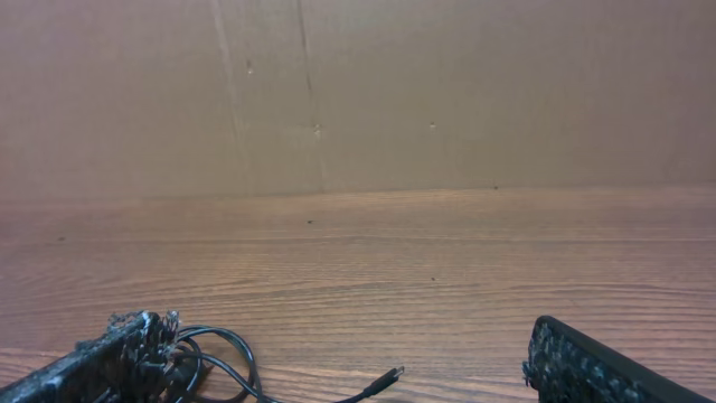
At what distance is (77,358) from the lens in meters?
0.066

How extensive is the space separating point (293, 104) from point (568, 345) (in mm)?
580

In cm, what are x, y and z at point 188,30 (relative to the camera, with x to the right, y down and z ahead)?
(-27.0, -27.5, 58.6)

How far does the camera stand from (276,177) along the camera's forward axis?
662 millimetres

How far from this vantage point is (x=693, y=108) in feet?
1.688

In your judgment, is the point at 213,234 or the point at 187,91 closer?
the point at 213,234

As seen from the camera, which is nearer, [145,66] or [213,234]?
[213,234]

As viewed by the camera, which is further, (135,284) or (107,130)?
(107,130)

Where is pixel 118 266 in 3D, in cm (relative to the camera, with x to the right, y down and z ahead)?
(-32.7, 9.3, 49.7)

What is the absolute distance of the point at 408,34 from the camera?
21.16 inches

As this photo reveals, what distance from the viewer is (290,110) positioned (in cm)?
61.0

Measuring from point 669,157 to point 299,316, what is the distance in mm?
591

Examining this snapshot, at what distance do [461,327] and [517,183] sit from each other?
34.2 centimetres

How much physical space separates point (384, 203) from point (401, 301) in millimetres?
239

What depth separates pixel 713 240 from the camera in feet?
1.367

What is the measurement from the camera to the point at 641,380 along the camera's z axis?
62 millimetres

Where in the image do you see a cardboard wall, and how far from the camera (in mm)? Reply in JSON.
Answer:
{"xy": [358, 90], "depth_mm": 580}

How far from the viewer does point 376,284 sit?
407 millimetres
